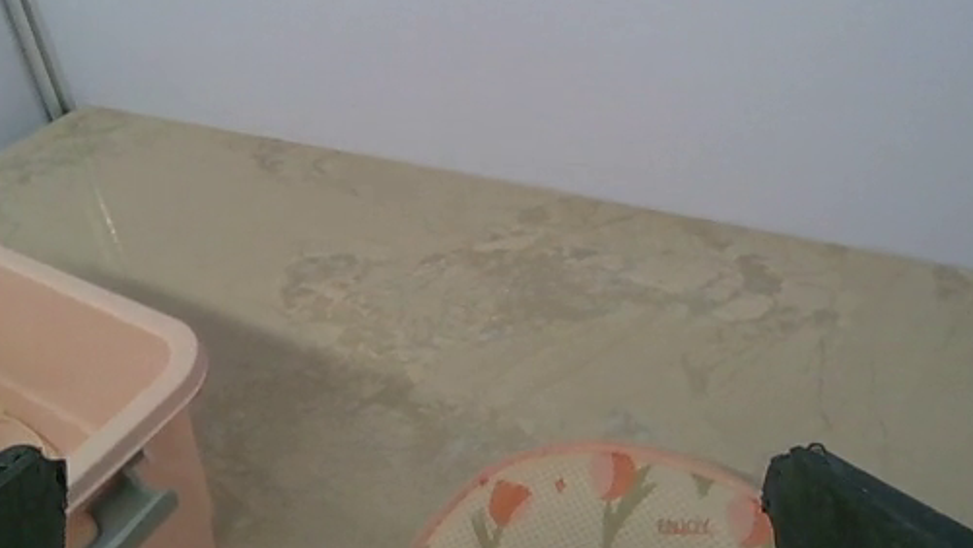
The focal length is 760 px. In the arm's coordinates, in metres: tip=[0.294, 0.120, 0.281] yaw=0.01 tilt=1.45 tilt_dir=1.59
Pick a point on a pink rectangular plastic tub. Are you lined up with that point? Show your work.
Pink rectangular plastic tub: pixel (90, 368)
Going straight down, the gripper lands: below the image
Gap right in the image ≈ -0.177 m
Gap up in the image ≈ 0.217 m
Image right, in the arm's axes = (cos(yaw), sin(yaw)) = (cos(0.01), sin(0.01)) = (1.000, 0.010)
Image up, in the arm's axes = (-sin(yaw), cos(yaw)) = (-0.010, 1.000)
Move = gap right × image right + gap up × image up = -0.177 × (1.000, 0.010) + 0.217 × (-0.010, 1.000) = (-0.179, 0.215) m
Goal = tip + move = (0.294, 0.120) + (-0.179, 0.215) = (0.115, 0.335) m
Distance to move = √((-0.179)² + 0.215²) = 0.280 m
Lined up (within 0.02 m)? 0.280 ≥ 0.02, so no
